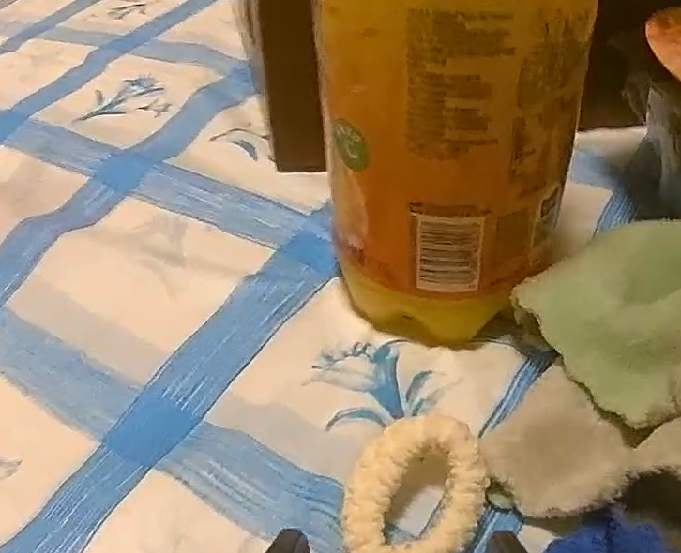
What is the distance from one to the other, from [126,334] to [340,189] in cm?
10.2

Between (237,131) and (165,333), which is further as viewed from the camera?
(237,131)

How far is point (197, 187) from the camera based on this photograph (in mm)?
332

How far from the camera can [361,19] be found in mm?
181

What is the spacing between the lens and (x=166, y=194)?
0.329 meters

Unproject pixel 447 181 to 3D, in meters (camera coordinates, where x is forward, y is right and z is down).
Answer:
(0.208, 0.032, -0.029)

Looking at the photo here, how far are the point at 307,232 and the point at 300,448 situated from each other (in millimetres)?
108

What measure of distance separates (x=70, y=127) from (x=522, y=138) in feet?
0.934

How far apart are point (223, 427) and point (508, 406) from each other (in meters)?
0.099

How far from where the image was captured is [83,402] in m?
0.244

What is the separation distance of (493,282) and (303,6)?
0.448ft

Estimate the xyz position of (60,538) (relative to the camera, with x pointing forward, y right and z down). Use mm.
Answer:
(205, -93, 82)

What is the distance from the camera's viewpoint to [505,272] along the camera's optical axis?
0.777ft

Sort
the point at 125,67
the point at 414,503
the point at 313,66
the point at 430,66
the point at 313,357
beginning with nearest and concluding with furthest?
the point at 430,66, the point at 414,503, the point at 313,357, the point at 313,66, the point at 125,67

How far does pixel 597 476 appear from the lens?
193 mm

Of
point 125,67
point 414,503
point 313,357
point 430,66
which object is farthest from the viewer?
point 125,67

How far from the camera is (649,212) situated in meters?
0.304

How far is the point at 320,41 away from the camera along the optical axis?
0.204 meters

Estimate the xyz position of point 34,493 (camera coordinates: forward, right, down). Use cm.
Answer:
(21.7, -10.7, 7.1)

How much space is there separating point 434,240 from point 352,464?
7.7cm

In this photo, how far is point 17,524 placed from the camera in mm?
208

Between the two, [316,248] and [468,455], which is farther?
[316,248]
